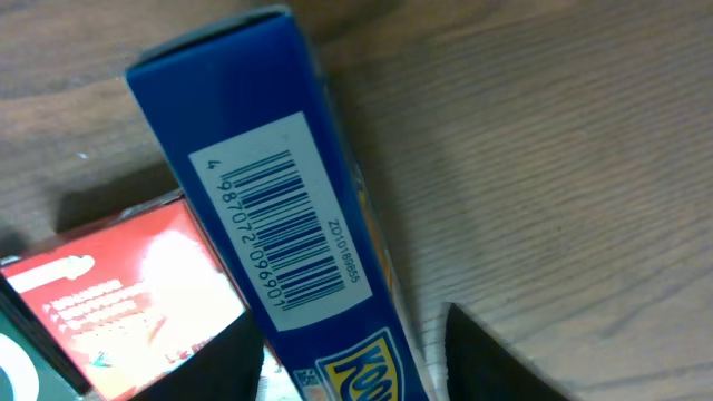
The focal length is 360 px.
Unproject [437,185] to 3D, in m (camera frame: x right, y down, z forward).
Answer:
(0.039, -0.006, 0.168)

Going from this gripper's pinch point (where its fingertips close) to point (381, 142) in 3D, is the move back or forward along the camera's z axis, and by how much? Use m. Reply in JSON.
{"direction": "forward", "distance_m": 0.064}

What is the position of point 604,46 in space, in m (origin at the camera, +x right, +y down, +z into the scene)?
(0.110, -0.067, 0.156)

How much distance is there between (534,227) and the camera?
180mm

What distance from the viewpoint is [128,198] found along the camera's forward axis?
15.4 cm

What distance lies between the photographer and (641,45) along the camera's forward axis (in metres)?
0.158

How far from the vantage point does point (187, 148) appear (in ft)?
0.177

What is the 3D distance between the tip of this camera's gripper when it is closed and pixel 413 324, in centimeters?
10.5

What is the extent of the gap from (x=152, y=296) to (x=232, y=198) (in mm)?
107

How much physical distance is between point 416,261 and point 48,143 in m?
0.167

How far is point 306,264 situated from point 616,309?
8.46 inches

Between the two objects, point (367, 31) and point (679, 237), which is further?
point (679, 237)

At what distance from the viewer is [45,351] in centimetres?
14.7

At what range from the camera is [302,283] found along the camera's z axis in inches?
2.48

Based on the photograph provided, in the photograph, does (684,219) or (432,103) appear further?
(684,219)

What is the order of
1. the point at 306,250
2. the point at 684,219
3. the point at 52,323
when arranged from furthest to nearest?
the point at 684,219 → the point at 52,323 → the point at 306,250

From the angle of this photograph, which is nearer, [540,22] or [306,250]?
[306,250]

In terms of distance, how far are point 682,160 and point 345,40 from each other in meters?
0.175

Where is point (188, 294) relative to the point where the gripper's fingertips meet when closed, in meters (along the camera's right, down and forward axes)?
(-0.064, 0.002, 0.045)

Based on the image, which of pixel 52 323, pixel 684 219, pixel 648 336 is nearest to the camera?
pixel 52 323

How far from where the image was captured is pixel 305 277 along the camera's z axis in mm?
63

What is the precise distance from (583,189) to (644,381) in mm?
141

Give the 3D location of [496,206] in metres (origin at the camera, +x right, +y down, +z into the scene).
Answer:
(0.069, 0.004, 0.174)

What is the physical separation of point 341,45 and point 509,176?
9.7cm

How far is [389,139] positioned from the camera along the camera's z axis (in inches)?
6.25

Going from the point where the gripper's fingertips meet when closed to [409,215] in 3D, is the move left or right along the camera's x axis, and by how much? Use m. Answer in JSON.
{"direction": "right", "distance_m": 0.027}

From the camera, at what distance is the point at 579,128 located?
6.56 inches
